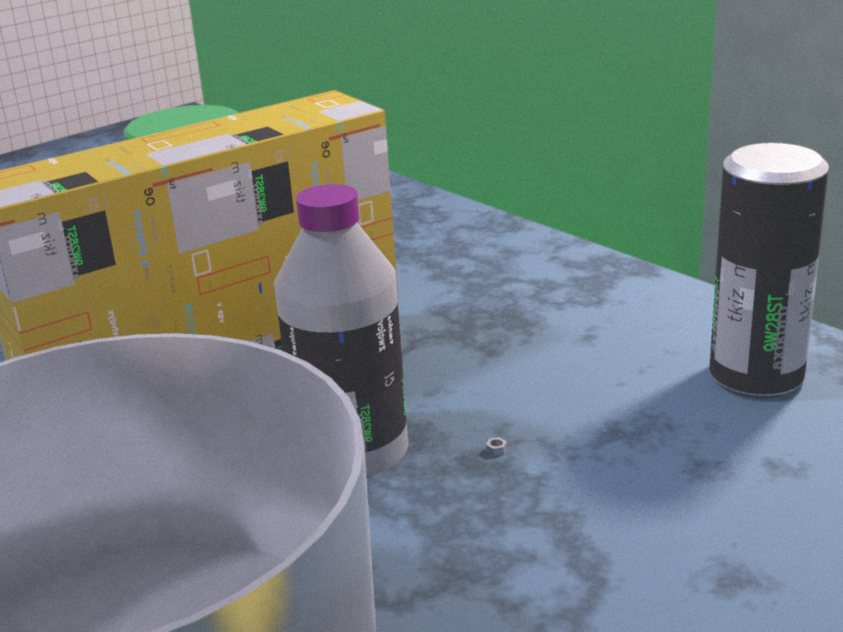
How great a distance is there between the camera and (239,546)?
0.542 meters

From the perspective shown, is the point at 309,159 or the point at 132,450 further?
the point at 309,159

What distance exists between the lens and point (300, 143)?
0.617 m

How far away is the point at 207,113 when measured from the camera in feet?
2.373

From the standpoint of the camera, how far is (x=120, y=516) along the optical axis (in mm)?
535

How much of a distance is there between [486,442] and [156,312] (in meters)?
0.189

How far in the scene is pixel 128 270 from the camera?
1.921 feet

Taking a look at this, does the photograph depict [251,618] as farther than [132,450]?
No

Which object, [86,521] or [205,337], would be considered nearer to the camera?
[205,337]

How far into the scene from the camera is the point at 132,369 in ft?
1.655

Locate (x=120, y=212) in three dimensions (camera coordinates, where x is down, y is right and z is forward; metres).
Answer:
(-0.052, -0.151, 0.572)

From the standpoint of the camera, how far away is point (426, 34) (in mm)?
4250

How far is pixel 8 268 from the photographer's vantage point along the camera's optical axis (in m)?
0.550

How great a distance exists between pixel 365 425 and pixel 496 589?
0.114 m

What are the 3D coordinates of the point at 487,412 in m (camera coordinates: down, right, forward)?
(0.054, 0.037, 0.642)

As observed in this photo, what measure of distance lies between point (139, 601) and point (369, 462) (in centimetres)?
13.7

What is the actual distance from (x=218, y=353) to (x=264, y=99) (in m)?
3.222
